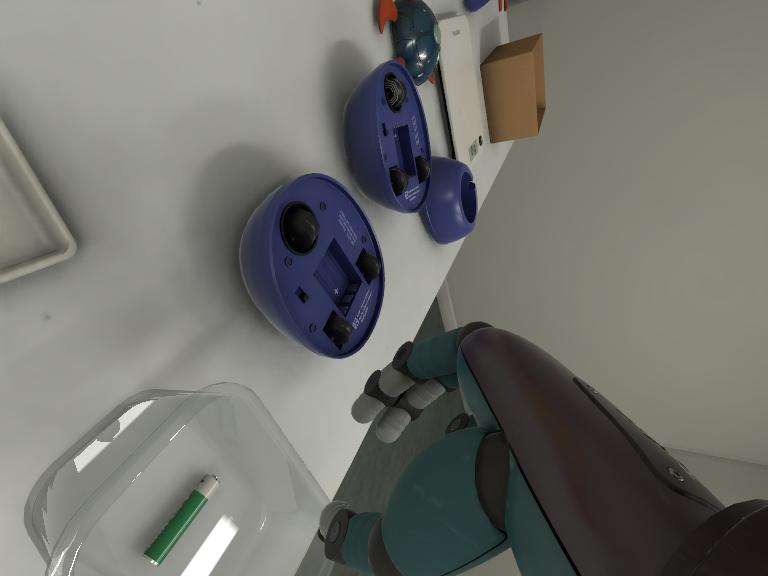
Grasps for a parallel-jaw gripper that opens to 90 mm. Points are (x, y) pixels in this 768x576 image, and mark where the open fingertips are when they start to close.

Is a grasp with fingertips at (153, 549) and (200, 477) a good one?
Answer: No

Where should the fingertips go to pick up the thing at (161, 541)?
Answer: [[148, 494], [196, 529]]

